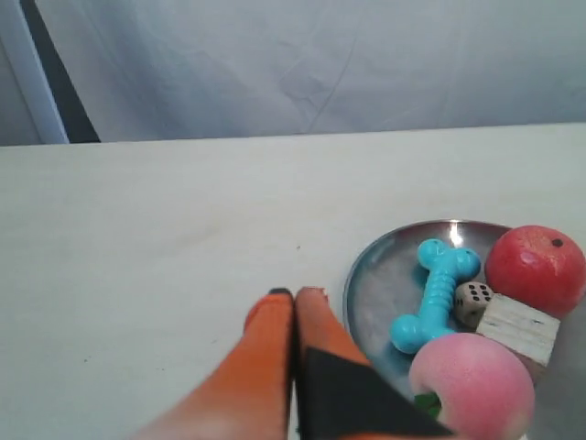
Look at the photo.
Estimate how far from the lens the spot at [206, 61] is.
Around 699 millimetres.
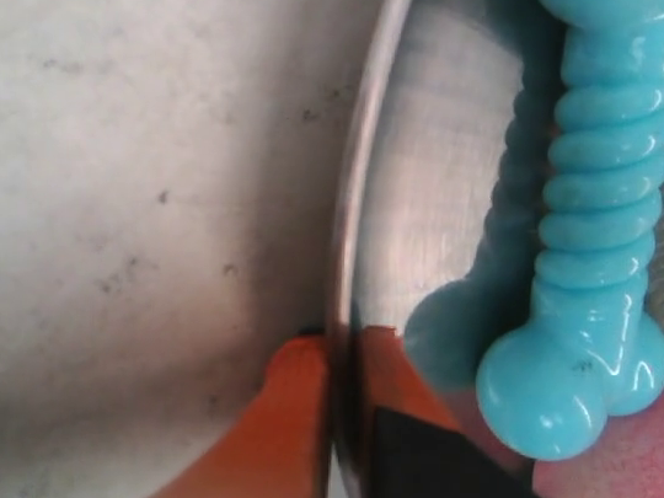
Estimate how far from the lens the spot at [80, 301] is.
Around 90 millimetres.
